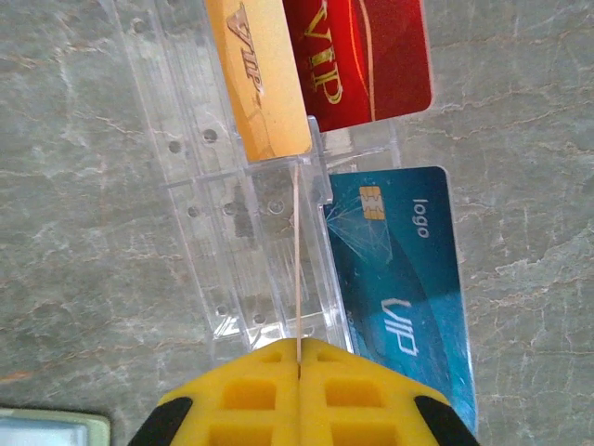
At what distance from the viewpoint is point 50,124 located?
19.1cm

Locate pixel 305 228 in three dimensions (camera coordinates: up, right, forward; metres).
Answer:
(-0.005, 0.003, 0.208)

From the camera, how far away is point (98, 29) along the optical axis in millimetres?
182

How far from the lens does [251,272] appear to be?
0.214 m

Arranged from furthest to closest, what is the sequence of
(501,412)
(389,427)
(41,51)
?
(501,412) > (41,51) > (389,427)

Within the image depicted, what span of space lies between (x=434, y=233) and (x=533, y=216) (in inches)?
6.06

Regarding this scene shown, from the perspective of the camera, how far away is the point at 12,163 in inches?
7.67

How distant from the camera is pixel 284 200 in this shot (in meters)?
0.204

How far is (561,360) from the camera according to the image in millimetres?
236

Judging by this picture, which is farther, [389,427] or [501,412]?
[501,412]

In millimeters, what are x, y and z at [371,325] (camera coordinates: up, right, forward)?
(-38, 25, 130)

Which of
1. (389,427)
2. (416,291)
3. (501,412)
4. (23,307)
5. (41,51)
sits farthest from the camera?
(501,412)

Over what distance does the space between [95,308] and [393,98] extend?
209mm

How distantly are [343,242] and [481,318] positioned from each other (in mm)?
149

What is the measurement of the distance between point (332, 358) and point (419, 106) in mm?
64

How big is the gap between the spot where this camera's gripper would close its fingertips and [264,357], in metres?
0.017

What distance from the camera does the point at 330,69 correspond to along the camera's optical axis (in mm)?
106

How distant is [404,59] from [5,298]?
250 mm

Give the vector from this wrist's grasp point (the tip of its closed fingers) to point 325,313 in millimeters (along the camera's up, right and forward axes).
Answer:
(-22, 15, 128)

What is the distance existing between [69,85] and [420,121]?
18.8 cm

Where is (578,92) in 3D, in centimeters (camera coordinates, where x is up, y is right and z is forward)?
(7.0, 15.4, 19.9)

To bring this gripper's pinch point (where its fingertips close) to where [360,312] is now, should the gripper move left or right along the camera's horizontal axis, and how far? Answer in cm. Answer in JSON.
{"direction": "right", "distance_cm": 2.1}

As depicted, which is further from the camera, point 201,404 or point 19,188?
point 19,188

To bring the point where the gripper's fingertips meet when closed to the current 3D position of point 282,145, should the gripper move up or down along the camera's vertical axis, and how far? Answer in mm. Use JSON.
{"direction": "up", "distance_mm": 60}

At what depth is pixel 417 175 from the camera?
9.8 centimetres

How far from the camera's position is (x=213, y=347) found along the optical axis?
0.223m

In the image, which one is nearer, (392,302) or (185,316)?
(392,302)
